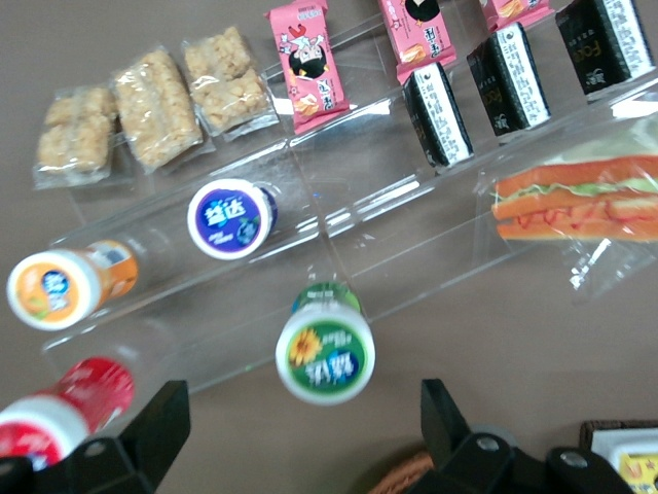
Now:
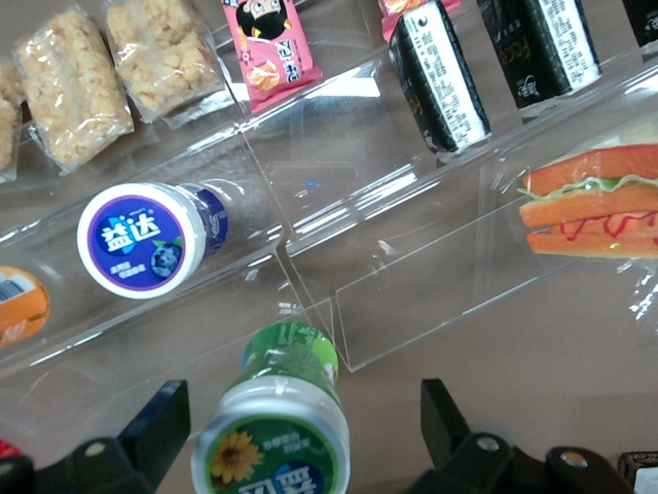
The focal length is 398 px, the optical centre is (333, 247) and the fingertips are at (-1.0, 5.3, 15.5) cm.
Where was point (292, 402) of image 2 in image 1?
[341, 313]
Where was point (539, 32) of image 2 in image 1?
[507, 86]
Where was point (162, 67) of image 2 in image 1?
[230, 95]
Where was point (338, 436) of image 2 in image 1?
[368, 337]
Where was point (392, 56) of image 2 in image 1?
[404, 94]
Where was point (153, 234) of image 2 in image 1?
[240, 213]
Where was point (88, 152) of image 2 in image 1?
[167, 157]
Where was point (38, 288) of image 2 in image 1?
[131, 258]
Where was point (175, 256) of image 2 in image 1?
[253, 230]
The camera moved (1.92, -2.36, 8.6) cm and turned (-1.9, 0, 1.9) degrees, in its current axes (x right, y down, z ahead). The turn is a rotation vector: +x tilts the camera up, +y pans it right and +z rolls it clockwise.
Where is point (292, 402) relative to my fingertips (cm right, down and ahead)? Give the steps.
In image 1: (341, 313)
Lens distortion: small
Corrected for the turn = (341, 313) rotated by (1.9, 0, -1.9) degrees = (343, 299)
Parallax in y = 299 - 402 = -103 px
Pixels from centre = 299 - 247 = 52 px
Depth = (focal length * move down - pixels from centre * move ahead) / parallax = (398 * (-2.36) - 52 * 8.6) / (-103) = (-939.28 - 447.2) / (-103) = -1386.48 / (-103) = 13.5 cm
Right of the camera = (x - centre x) * depth / focal length = (292 - 333) * 13.5 / 398 = -1.4 cm
Down from the camera = (y - centre y) * depth / focal length = (402 - 247) * 13.5 / 398 = 5.3 cm
From the fingertips = (right, down, depth) - fingertips = (-1.4, 5.3, 13.5) - (-1.0, 5.3, 15.5) = (-0.4, 0.0, -2.0) cm
Would the fingertips close on that exact spot? yes
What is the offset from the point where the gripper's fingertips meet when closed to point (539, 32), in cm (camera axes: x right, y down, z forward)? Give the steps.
In image 1: (507, 86)
Lens distortion: small
Corrected for the turn = (507, 86) rotated by (1.9, 0, -1.9) degrees = (504, 65)
Parallax in x = 504 - 539 = -35 px
Pixels from centre = 504 - 333 = 171 px
Depth = (focal length * move right - pixels from centre * move ahead) / parallax = (398 * 1.92 - 171 * 8.6) / (-35) = (764.16 - 1470.6) / (-35) = -706.44 / (-35) = 20.2 cm
Right of the camera ~ 10.6 cm
Down from the camera ~ -11.1 cm
From the fingertips = (right, down, depth) - fingertips = (10.6, -11.1, 20.2) - (-1.0, 5.3, 15.5) = (11.6, -16.4, 4.7) cm
Would the fingertips close on that exact spot? no
